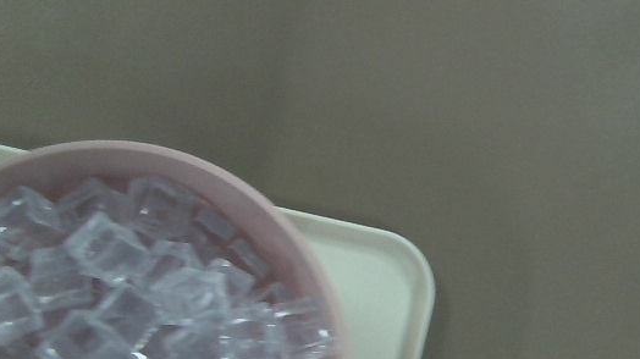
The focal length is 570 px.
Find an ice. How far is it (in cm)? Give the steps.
Location: (108, 250)
Edges: (83, 225), (129, 276)
Span in pixels = sqrt((129 - 83)^2 + (276 - 225)^2) = 69 px
Physical span: about 3.0 cm
Depth = focal length * physical span / span in pixels = 570 * 3.0 / 69 = 24.8 cm
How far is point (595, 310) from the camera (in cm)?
31.9
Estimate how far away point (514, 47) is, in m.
0.330
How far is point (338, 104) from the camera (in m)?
0.326
